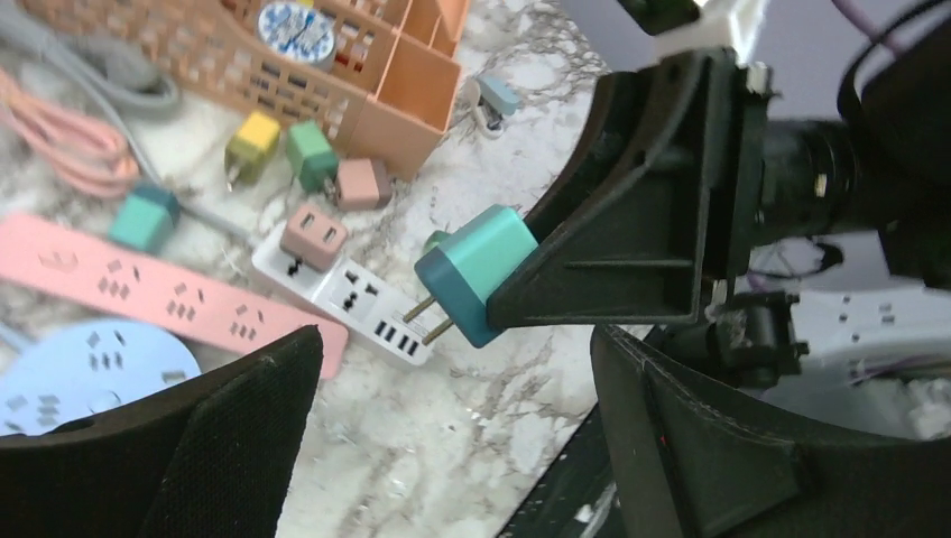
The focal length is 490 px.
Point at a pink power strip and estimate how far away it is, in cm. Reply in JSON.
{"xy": [57, 260], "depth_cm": 31.0}
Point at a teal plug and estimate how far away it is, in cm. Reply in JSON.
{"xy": [149, 212], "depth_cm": 33.2}
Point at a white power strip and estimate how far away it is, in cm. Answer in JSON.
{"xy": [344, 294], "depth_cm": 38.6}
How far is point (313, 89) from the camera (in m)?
0.388
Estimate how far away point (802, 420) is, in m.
0.078
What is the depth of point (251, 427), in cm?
10.1
